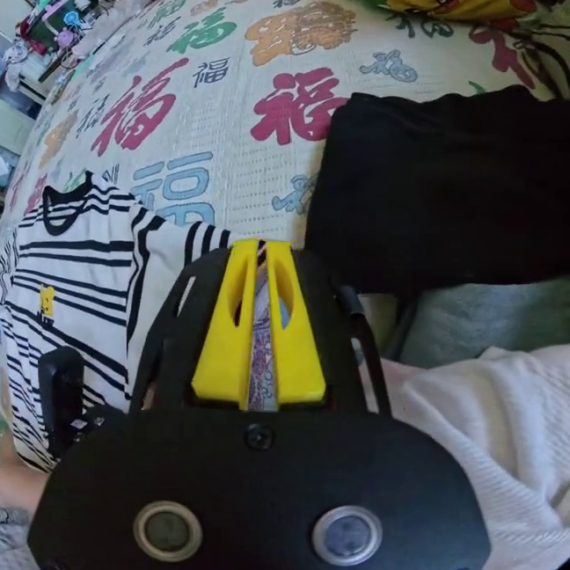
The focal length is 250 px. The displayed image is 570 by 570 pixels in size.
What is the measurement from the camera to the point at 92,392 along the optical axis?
10.91 inches

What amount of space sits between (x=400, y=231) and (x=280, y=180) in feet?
0.423

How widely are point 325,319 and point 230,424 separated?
0.045 m

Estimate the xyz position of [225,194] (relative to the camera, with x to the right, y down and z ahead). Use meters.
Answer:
(-0.063, -0.096, 0.246)

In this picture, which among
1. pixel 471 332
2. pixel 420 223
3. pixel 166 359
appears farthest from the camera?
pixel 420 223

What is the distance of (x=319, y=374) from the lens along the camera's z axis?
6.9 centimetres

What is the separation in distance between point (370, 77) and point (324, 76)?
2.33 inches

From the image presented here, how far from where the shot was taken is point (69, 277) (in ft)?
1.010

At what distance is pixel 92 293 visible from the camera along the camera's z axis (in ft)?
0.945

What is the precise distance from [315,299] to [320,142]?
0.675ft

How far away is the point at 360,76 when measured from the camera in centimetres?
22.4

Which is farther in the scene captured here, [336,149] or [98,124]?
[98,124]

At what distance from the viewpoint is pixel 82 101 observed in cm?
42.3

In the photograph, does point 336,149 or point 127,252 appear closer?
point 336,149

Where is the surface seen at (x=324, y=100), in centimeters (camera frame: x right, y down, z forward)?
(5.1, -20.9, 23.1)

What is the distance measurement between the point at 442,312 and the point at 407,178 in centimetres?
10.8

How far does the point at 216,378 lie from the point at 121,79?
0.696m

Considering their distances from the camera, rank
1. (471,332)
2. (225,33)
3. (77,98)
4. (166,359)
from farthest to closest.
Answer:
(77,98) → (225,33) → (471,332) → (166,359)

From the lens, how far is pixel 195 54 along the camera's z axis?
303 millimetres

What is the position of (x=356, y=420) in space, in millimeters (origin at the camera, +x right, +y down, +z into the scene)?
(17, 32, 54)

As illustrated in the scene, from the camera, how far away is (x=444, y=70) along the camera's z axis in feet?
0.646

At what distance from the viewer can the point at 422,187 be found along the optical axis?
167 millimetres

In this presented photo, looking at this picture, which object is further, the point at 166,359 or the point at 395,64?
the point at 395,64
